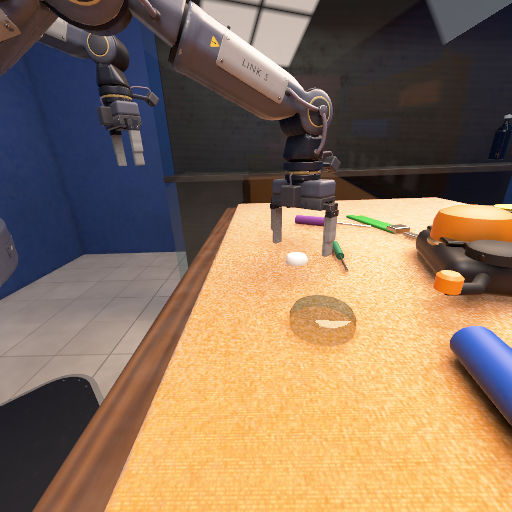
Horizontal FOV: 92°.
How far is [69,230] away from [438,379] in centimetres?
325.0

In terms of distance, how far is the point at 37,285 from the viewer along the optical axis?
6.994ft

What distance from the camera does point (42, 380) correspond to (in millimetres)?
1178

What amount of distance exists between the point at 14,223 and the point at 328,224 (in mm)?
2675

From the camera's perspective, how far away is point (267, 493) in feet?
0.511

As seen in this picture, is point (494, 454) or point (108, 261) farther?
point (108, 261)

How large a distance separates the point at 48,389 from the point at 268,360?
0.969 m

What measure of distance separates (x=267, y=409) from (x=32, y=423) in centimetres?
90.9

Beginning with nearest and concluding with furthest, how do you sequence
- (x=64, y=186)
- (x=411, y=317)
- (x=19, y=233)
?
1. (x=411, y=317)
2. (x=19, y=233)
3. (x=64, y=186)

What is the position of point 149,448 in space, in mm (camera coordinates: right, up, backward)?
(-79, -142, -183)

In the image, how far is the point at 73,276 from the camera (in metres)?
2.281

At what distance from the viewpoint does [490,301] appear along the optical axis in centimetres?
34.7

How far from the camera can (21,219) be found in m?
2.104

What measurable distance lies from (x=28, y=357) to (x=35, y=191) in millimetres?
1653

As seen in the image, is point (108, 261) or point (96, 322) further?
point (108, 261)

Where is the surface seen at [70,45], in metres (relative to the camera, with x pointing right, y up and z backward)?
(-0.386, 0.438, -0.514)

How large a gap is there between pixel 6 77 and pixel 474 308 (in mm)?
3247

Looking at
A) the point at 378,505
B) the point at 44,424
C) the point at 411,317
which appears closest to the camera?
the point at 378,505

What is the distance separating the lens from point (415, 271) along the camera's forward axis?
0.444 m

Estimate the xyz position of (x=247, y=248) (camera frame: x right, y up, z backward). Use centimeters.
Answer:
(-2.0, 1.8, -59.0)

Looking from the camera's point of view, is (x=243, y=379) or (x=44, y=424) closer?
(x=243, y=379)

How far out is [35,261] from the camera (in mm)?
2224

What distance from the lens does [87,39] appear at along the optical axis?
50.3cm
